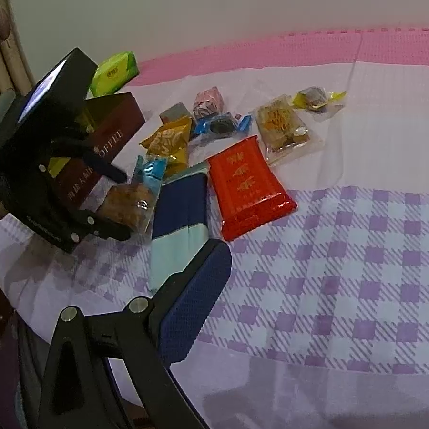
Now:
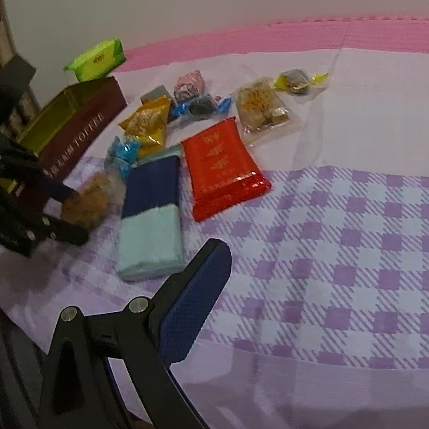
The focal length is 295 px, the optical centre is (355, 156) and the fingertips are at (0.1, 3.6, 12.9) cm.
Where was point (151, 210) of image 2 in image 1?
[180, 229]
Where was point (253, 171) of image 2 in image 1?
[278, 191]
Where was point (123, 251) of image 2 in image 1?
[154, 270]
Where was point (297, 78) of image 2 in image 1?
[315, 97]
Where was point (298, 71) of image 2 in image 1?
[315, 89]
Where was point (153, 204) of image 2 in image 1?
[183, 223]
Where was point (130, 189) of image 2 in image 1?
[160, 208]
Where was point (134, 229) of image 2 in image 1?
[164, 249]
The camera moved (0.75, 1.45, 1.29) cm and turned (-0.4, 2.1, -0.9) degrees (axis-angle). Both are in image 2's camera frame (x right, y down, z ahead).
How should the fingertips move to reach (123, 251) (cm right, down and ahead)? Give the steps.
Same point in image 1: (154, 270)
Lens distortion: too large to triangulate
Estimated depth ≈ 14.8 cm
Right of the camera ≈ -16.0 cm
Down from the camera ≈ 6.6 cm
From the fingertips = (right, down, depth) − fingertips = (-16.0, 6.6, 14.8) − (0.1, 3.6, 12.9) = (-16.1, 3.0, 1.9) cm
Is that point where the fingertips would close? no
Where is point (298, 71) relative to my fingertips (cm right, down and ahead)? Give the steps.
Same point in image 1: (315, 89)
Lens distortion: too large to triangulate
Estimated depth ≈ 30.9 cm
Right of the camera ≈ -6.3 cm
Down from the camera ≈ -9.3 cm
From the fingertips = (right, down, depth) − fingertips = (-6.3, -9.3, 30.9) − (0.1, 3.6, 12.9) = (-6.4, -12.9, 18.0) cm
Is that point where the fingertips would close? no
